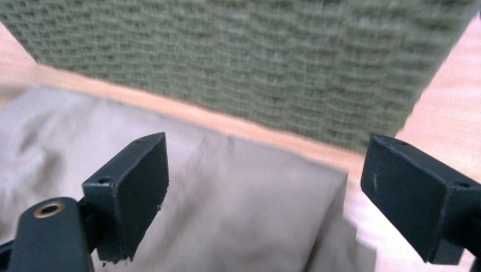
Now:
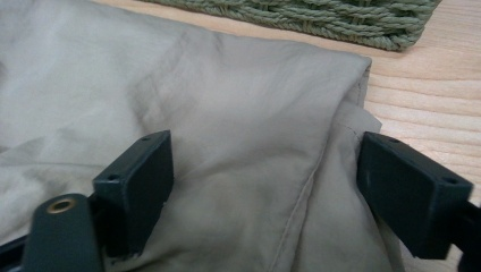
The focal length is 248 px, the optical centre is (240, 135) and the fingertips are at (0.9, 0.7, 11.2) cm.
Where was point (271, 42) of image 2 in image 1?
[271, 149]
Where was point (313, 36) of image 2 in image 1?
[306, 139]
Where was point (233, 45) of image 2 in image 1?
[241, 148]
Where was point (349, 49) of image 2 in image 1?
[332, 157]
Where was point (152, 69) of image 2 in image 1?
[180, 170]
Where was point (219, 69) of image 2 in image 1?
[230, 170]
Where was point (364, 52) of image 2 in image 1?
[345, 161]
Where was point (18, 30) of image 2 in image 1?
[78, 129]
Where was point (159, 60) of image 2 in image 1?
[185, 163]
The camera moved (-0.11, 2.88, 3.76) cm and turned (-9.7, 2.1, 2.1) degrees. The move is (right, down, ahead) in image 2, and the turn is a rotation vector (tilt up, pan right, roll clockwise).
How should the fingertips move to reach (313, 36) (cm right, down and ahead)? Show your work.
Match in image 1: (306, 139)
Lens distortion: small
With the camera's turn undone = (306, 139) rotated by (9.7, -2.1, -2.1) degrees = (296, 95)
Shift in y = 95 - 36 = 59 px
Pixels from centre = 95 - 135 = -40 px
Depth = (focal length * move down - pixels from centre * move ahead) / shift = (248 * 2.88 - (-40) * 3.76) / 59 = (714.24 - (-150.4)) / 59 = 864.64 / 59 = 14.7 cm
Right of the camera = (x - centre x) * depth / focal length = (313 - 240) * 14.7 / 248 = 4.3 cm
Down from the camera = (y - centre y) * depth / focal length = (36 - 135) * 14.7 / 248 = -5.9 cm
From the fingertips = (right, down, depth) - fingertips = (4.3, -5.9, 14.7) - (0.9, 0.7, 11.2) = (3.4, -6.6, 3.5) cm
Between the fingers? no
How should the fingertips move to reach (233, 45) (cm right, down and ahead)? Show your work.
Match in image 1: (241, 148)
Lens distortion: small
With the camera's turn undone = (241, 148) rotated by (9.7, -2.1, -2.1) degrees = (232, 106)
Shift in y = 106 - 45 = 61 px
Pixels from centre = 106 - 135 = -29 px
Depth = (focal length * move down - pixels from centre * move ahead) / shift = (248 * 2.88 - (-29) * 3.76) / 61 = (714.24 - (-109.04)) / 61 = 823.28 / 61 = 13.5 cm
Right of the camera = (x - centre x) * depth / focal length = (233 - 240) * 13.5 / 248 = -0.4 cm
Down from the camera = (y - centre y) * depth / focal length = (45 - 135) * 13.5 / 248 = -4.9 cm
From the fingertips = (right, down, depth) - fingertips = (-0.4, -4.9, 13.5) - (0.9, 0.7, 11.2) = (-1.3, -5.6, 2.3) cm
Between the fingers? no
